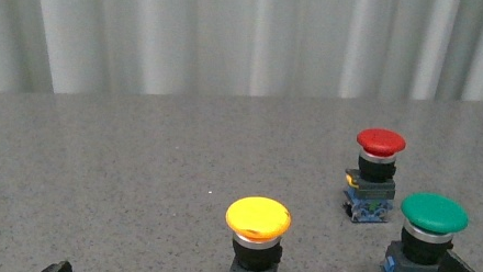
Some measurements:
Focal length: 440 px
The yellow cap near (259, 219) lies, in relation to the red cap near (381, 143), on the left side of it in the image.
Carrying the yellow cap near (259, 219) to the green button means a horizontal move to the right in the frame.
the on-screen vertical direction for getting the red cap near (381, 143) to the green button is down
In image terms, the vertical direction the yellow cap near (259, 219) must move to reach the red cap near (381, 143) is up.
